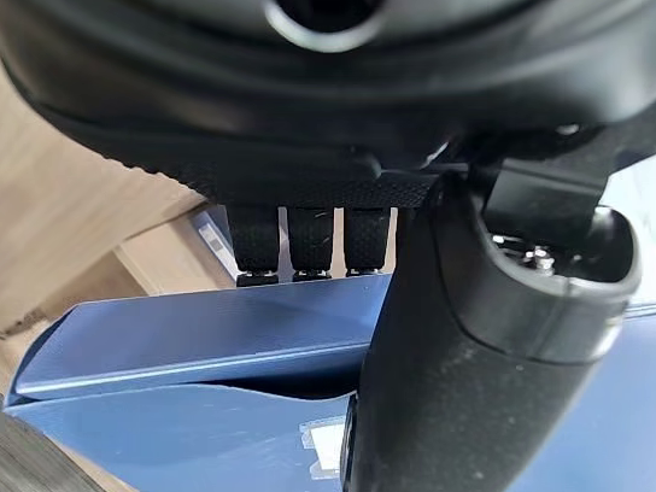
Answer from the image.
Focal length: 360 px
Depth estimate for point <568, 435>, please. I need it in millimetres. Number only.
144
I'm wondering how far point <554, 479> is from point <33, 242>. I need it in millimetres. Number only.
434
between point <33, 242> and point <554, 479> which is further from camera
point <33, 242>
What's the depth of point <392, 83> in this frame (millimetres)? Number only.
51
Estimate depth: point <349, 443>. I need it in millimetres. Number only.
89
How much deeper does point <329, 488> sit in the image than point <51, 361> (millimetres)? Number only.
29
